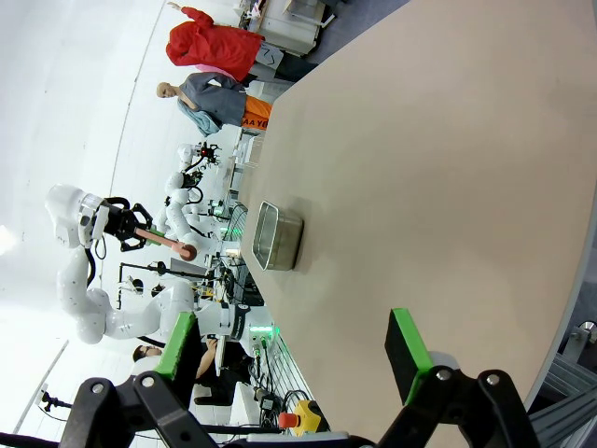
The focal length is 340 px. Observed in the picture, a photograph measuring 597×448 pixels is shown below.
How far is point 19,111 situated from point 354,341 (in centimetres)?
512.9

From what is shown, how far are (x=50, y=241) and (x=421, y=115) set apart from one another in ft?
16.334

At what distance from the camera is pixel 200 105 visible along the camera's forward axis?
2.858 m

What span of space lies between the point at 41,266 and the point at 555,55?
5314 millimetres

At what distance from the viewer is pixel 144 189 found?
4138 mm

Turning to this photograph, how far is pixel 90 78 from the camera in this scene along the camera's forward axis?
3.536 m

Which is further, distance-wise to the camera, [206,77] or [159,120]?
[159,120]

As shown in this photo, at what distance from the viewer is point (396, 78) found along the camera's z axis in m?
0.410

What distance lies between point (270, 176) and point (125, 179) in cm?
377.8

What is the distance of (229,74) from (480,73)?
9.710ft

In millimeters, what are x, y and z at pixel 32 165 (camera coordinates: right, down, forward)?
(-3607, -881, 3491)

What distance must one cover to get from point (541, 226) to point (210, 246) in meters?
2.191

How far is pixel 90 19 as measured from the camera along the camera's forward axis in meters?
3.314

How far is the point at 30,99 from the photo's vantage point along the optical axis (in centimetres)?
327.6

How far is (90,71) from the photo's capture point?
3.517m

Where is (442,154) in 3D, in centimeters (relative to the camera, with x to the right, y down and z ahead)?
(14.1, -7.5, 30.8)

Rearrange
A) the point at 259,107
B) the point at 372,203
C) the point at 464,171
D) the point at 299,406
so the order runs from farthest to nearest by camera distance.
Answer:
1. the point at 259,107
2. the point at 299,406
3. the point at 372,203
4. the point at 464,171

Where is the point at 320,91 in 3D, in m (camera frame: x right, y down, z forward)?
(0.046, -0.307, 0.705)

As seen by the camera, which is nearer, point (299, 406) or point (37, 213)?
point (299, 406)

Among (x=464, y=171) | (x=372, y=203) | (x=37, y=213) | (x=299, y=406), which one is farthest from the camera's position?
(x=37, y=213)

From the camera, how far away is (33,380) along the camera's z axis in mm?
2459

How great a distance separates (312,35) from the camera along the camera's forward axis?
133.55 inches
